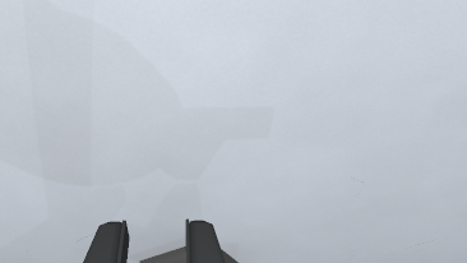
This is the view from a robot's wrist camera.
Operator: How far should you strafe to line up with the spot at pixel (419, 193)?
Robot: right: 102 millimetres
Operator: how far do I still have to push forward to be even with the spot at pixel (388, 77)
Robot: 19 millimetres
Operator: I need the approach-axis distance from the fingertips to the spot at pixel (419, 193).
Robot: 22 millimetres
